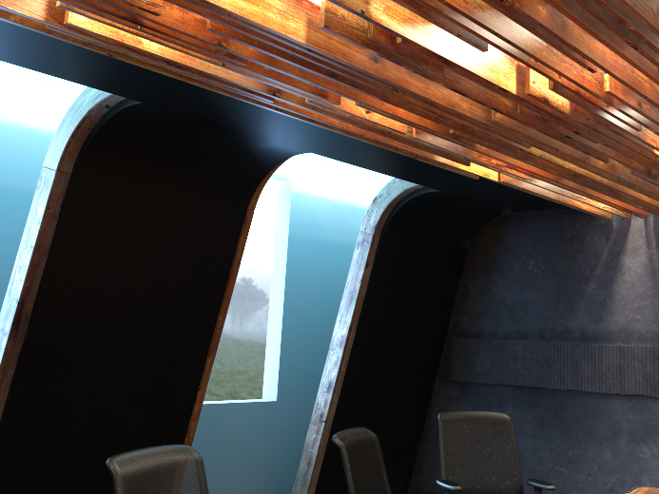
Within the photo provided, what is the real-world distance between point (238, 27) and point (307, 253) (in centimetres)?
564

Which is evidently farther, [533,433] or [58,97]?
[533,433]

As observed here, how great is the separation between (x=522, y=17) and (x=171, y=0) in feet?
4.46

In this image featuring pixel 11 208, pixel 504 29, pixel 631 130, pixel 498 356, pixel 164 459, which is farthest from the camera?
pixel 498 356

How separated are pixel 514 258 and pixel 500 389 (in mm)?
1338

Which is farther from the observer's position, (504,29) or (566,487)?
(566,487)

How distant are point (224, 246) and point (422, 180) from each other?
1.79 m

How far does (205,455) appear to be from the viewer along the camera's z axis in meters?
7.89

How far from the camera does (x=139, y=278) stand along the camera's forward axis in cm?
608

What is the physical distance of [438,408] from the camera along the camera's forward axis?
917 cm

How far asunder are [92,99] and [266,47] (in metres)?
2.04

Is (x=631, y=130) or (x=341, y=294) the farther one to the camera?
(x=341, y=294)

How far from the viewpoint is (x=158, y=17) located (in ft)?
11.0

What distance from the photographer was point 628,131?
15.2ft

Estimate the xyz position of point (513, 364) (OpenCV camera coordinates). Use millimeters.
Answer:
(1868, 1183, 8612)

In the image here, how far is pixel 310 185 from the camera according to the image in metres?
9.02

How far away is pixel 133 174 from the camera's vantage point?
5795 mm

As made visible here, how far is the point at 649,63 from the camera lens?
360 cm

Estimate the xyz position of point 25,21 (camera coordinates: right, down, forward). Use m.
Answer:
(-1.29, -0.96, 3.52)

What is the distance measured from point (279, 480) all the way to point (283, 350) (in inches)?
48.6

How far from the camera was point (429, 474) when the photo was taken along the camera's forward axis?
30.1 feet

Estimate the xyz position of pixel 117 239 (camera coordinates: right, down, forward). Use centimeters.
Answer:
(-145, -6, 586)

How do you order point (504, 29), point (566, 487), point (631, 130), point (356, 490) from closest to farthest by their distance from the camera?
point (504, 29) → point (356, 490) → point (631, 130) → point (566, 487)
